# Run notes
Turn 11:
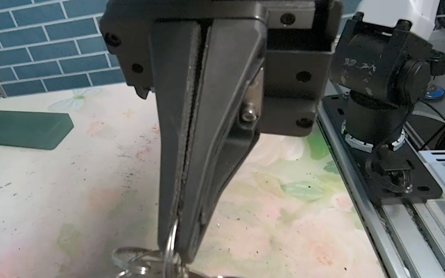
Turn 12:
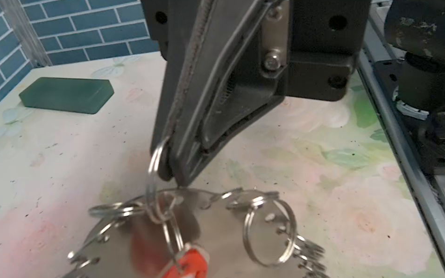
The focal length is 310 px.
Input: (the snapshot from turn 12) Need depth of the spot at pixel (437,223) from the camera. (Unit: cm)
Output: 32.2 centimeters
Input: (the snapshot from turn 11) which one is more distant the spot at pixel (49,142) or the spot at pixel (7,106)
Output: the spot at pixel (7,106)
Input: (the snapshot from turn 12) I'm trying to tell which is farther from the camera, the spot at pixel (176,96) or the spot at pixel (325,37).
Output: the spot at pixel (325,37)
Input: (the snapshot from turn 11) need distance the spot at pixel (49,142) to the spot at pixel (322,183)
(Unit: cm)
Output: 41.6 centimeters
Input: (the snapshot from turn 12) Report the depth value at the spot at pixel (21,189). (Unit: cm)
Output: 42.1 centimeters
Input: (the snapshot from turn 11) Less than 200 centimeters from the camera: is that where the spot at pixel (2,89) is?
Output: yep
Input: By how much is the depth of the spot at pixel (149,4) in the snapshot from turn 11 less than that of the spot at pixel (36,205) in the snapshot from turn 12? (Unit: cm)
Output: 28.4 centimeters
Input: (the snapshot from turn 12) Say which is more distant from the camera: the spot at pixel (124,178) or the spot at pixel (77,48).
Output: the spot at pixel (77,48)
